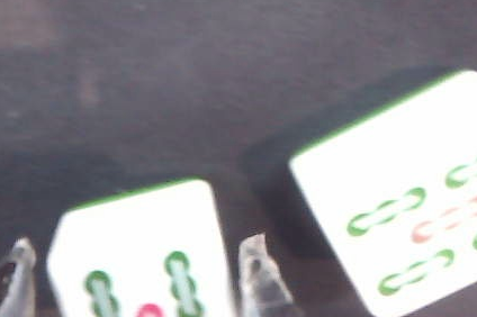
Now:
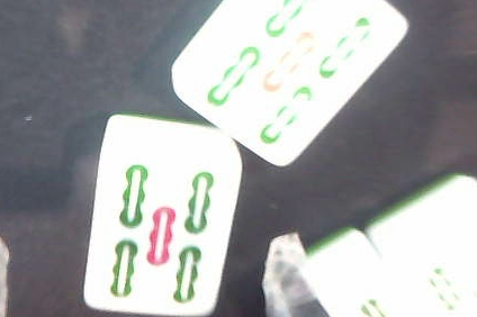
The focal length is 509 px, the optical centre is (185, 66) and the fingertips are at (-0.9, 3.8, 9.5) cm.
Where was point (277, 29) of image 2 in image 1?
[456, 181]
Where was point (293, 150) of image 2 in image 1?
[401, 309]
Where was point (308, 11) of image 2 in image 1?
out of view
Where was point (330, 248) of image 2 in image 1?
out of view
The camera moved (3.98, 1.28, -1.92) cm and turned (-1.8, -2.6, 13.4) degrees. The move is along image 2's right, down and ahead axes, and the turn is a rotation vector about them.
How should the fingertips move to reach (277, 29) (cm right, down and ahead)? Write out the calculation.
Match in image 1: (456, 181)
Lens distortion: small
With the camera's turn undone = (456, 181) rotated by (1.8, 2.6, -13.4) degrees = (503, 97)
Shift in x = 503 - 277 = 226 px
Pixels from centre = 503 - 185 = 318 px
Depth = (focal length · move right - pixels from centre · move ahead) / shift = (509 · 3.98 - 318 · (-1.92)) / 226 = (2025.82 - (-610.56)) / 226 = 2636.38 / 226 = 11.7 cm
Right of the camera = (x - centre x) · depth / focal length = (277 - 185) · 11.7 / 509 = 2.1 cm
Down from the camera = (y - centre y) · depth / focal length = (29 - 66) · 11.7 / 509 = -0.9 cm
From the fingertips = (right, down, depth) - fingertips = (2.1, -0.9, 11.7) - (-0.9, 3.8, 9.5) = (3.0, -4.7, 2.2) cm
Would closing now pinch that exact spot? no
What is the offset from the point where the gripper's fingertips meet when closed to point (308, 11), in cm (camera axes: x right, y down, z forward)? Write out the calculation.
Match in image 1: out of view, so can't triangulate
Depth by eye ≈ 11.7 cm
Right of the camera = (x - centre x) · depth / focal length = (308 - 185) · 11.7 / 509 = 2.8 cm
Down from the camera = (y - centre y) · depth / focal length = (11 - 66) · 11.7 / 509 = -1.3 cm
From the fingertips = (right, down, depth) - fingertips = (2.8, -1.3, 11.7) - (-0.9, 3.8, 9.5) = (3.7, -5.1, 2.2) cm
Would closing now pinch that exact spot? no
